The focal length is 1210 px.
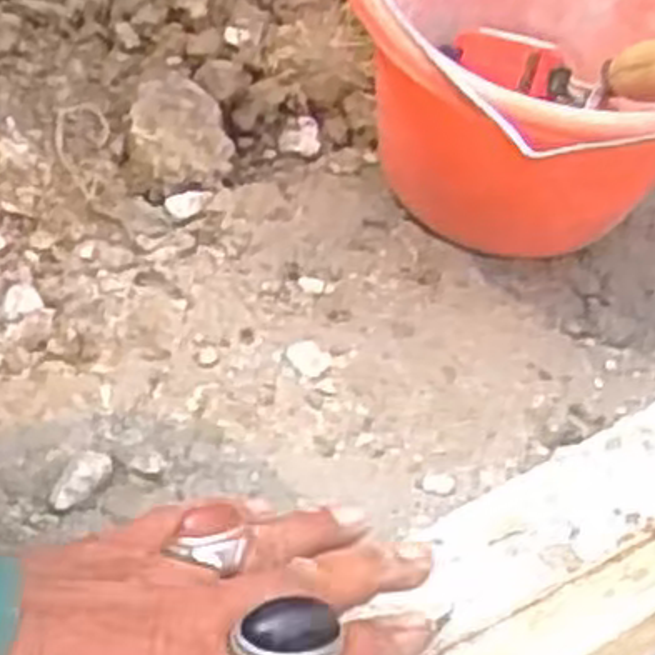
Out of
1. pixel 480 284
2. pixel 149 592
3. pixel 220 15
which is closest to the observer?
pixel 149 592

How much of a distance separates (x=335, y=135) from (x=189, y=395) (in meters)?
0.218

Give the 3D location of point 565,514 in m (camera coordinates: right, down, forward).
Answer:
(0.113, 0.089, 0.587)

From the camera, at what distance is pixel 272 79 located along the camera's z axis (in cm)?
76.8

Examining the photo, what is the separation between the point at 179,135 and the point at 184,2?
0.380 ft

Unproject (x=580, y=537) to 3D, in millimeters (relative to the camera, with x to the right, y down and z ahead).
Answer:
(119, 99, 578)

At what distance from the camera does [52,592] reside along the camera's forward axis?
1.272 feet

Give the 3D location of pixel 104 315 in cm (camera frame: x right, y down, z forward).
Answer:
(-12.4, -0.6, 67.1)

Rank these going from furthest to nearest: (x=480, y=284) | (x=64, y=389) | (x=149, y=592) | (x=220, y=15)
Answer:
(x=220, y=15)
(x=480, y=284)
(x=64, y=389)
(x=149, y=592)

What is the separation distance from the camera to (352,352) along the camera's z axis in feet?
2.173

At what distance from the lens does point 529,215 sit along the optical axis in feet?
2.269

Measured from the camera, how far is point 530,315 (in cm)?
69.2

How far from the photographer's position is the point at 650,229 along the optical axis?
2.445ft

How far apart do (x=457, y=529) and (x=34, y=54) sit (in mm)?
407

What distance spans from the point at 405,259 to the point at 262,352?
0.111m

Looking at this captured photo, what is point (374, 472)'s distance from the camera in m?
0.613

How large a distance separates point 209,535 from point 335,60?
0.430 metres

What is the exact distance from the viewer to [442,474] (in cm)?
61.6

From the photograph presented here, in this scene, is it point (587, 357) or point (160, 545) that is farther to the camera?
point (587, 357)

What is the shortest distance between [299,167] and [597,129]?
242 millimetres

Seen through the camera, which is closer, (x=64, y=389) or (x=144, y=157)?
(x=64, y=389)

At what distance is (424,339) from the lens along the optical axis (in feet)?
2.207

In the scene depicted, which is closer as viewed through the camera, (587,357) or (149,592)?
(149,592)
